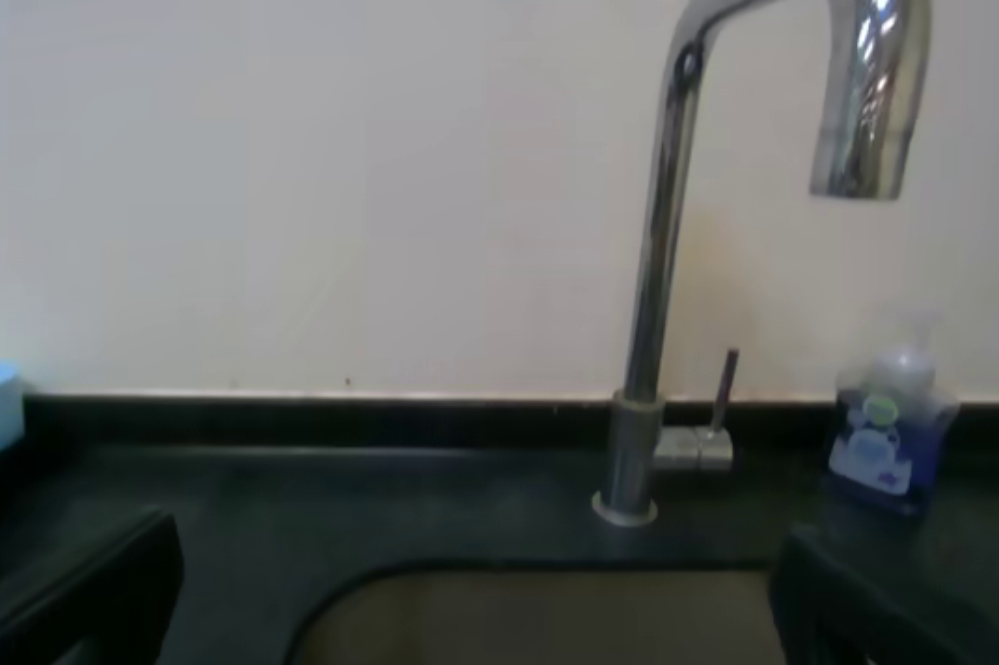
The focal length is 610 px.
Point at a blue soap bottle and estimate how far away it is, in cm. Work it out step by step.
Location: (897, 412)
Opposite edges: (865, 500), (918, 328)
Size in pixels = sqrt((918 - 865)^2 + (500 - 328)^2) = 180 px
Real size: about 13.9 cm
Distance from the camera = focal length * real size / size in pixels = 610 * 13.9 / 180 = 47.1 cm
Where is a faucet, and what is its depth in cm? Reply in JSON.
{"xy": [888, 75], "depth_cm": 17.6}
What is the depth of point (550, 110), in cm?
45.0
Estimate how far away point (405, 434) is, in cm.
52.6
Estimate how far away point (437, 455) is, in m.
0.52
